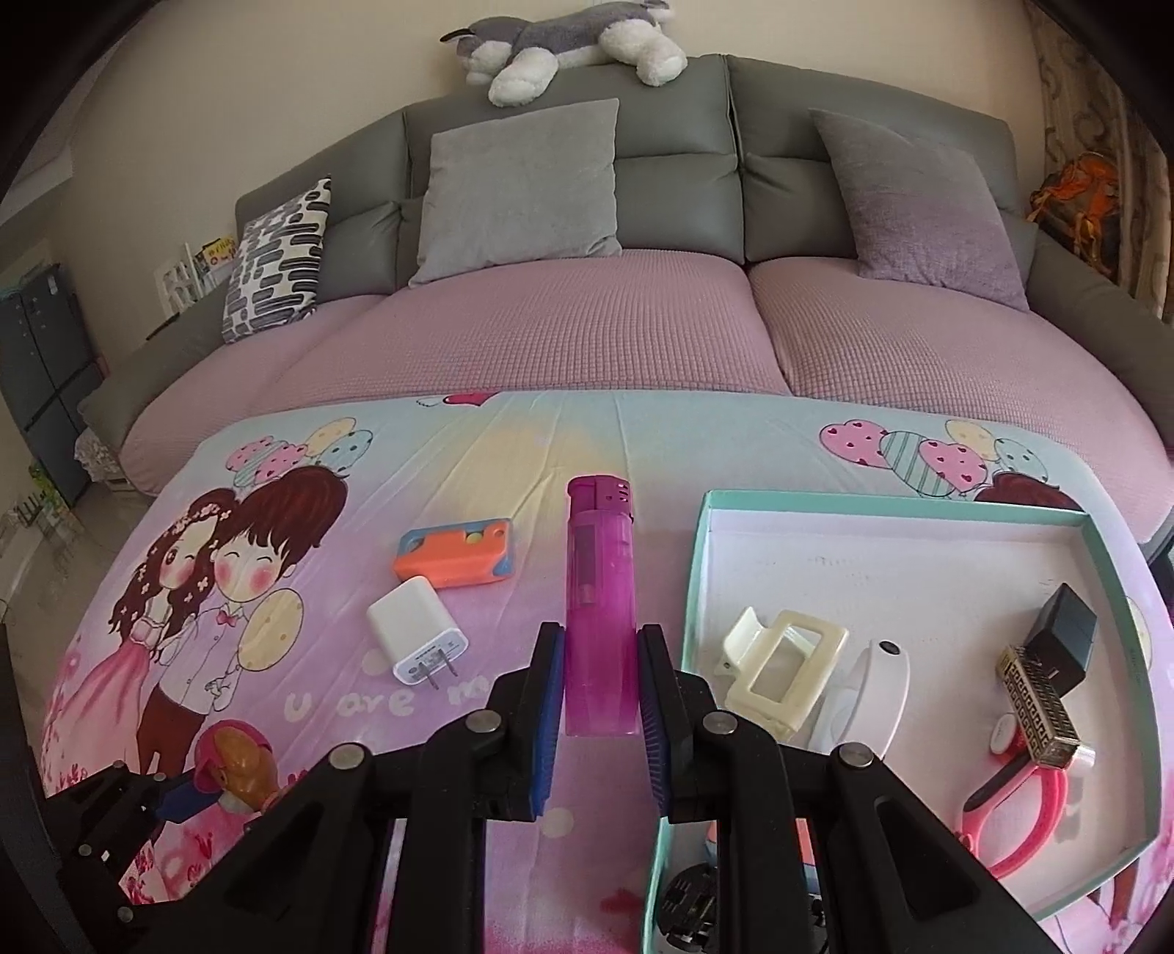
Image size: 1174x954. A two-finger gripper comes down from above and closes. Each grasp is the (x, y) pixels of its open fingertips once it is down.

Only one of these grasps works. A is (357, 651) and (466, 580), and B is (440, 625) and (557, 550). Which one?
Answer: A

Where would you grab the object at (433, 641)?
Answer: [[378, 672], [471, 610]]

